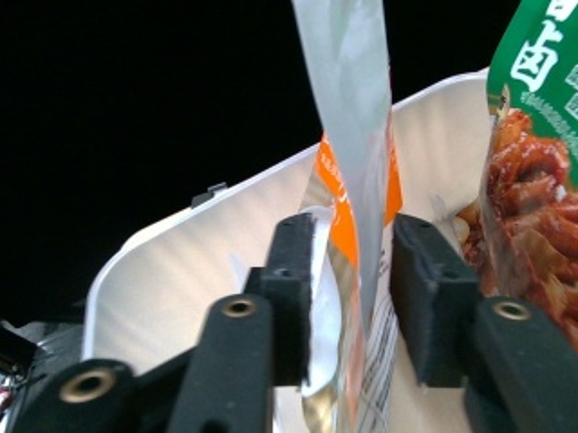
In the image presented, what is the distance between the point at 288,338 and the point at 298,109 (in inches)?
34.96

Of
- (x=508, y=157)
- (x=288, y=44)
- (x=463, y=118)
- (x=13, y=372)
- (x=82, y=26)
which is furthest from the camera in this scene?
(x=13, y=372)

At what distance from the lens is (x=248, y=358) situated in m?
0.06

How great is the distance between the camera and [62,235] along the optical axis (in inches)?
38.20

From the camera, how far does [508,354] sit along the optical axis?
0.06 meters

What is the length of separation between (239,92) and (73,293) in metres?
0.70

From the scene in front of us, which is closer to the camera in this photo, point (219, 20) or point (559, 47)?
point (559, 47)

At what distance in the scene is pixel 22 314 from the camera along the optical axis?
108.9 cm

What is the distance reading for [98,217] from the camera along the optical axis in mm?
962

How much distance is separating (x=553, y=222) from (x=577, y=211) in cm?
1.1

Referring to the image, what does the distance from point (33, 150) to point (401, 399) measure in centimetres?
89.2

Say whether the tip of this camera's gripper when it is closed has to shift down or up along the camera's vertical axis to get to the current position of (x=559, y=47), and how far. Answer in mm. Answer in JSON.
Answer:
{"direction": "up", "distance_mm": 74}

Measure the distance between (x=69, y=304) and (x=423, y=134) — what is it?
3.758ft

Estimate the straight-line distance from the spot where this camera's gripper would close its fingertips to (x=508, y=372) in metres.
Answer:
0.06

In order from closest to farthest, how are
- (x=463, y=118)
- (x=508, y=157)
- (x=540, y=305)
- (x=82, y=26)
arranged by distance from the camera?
(x=540, y=305) → (x=508, y=157) → (x=463, y=118) → (x=82, y=26)

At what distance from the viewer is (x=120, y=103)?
2.688ft

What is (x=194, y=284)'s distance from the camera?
0.779 feet

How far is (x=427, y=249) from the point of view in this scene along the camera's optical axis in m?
0.09

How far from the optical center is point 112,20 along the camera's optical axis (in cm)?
73.1

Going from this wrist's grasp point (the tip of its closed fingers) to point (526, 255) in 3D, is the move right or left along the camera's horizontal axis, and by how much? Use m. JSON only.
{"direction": "right", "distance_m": 0.079}

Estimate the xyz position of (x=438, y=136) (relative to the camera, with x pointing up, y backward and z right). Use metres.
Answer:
(0.048, -0.229, 0.089)

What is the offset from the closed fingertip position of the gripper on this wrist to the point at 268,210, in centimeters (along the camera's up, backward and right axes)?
(1.0, -11.4, -2.7)

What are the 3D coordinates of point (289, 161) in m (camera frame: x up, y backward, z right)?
(0.030, -0.215, 0.001)

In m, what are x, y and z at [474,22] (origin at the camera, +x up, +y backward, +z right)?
(0.459, -0.895, 0.438)

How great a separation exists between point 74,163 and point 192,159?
0.24 m

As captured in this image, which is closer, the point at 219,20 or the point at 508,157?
the point at 508,157

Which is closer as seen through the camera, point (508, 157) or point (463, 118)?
point (508, 157)
